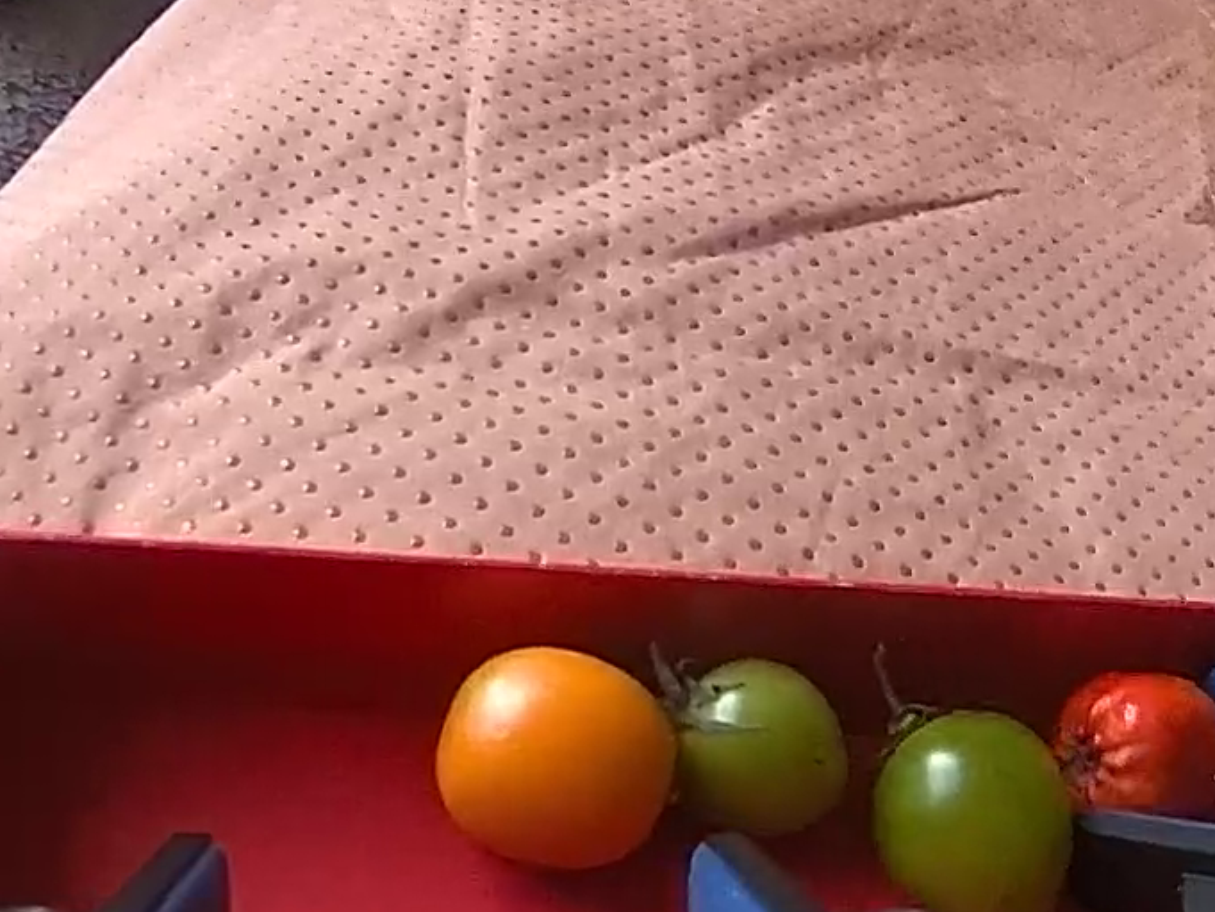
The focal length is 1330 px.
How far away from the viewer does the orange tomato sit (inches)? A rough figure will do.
7
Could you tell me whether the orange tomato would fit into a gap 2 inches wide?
Yes.
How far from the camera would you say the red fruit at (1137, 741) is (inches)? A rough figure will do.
7
